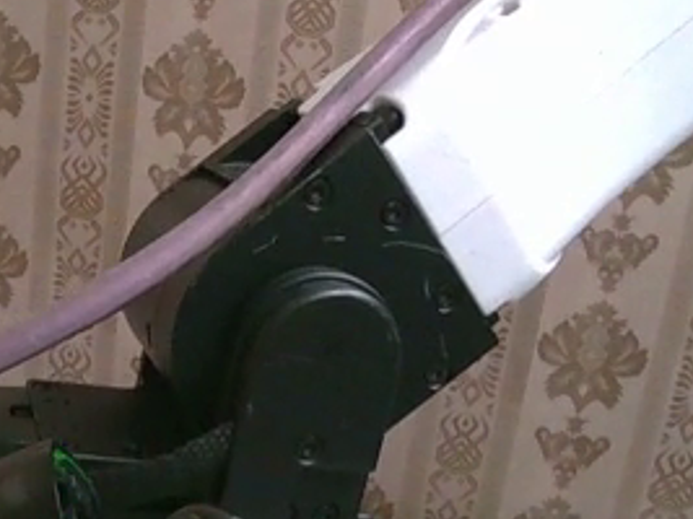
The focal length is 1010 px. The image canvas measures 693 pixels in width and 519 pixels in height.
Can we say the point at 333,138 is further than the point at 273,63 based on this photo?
No

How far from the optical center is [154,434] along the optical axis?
0.756ft

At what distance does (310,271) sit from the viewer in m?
0.209

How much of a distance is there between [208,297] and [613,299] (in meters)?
0.507

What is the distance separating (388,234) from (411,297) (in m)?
0.015

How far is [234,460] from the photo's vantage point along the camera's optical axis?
202 millimetres

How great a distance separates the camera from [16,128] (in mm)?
688

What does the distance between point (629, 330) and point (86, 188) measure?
0.370m

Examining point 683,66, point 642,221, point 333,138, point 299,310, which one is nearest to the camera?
point 299,310

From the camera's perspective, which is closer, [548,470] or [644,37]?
[644,37]

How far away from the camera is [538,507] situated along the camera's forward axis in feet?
2.277

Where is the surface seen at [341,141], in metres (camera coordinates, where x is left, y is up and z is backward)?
(0.002, 0.024, -0.215)

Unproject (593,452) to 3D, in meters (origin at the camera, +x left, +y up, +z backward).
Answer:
(-0.163, -0.129, -0.686)

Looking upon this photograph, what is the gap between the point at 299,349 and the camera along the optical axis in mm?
200

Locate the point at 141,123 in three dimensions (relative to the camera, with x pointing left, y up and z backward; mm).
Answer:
(137, 90, -680)

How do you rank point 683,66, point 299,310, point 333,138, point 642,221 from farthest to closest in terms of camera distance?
point 642,221 > point 683,66 > point 333,138 > point 299,310

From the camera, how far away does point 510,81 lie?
22.7 cm

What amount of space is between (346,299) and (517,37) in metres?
0.070

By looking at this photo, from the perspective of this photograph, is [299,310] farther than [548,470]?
No

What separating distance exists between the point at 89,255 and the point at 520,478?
13.11 inches

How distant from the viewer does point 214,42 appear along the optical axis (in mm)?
669

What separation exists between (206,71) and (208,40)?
19mm

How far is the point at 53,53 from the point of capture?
679 mm
